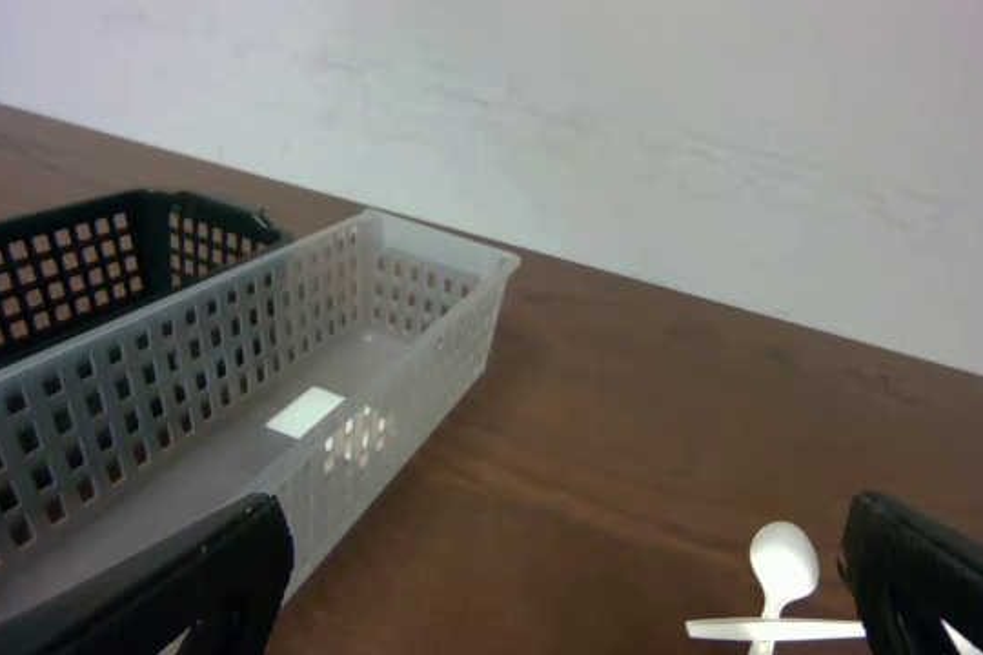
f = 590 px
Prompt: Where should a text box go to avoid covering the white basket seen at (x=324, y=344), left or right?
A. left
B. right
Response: B

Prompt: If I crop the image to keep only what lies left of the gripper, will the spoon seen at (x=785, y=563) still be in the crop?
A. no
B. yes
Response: A

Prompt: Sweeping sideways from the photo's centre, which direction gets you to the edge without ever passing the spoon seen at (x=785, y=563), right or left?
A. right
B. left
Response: B

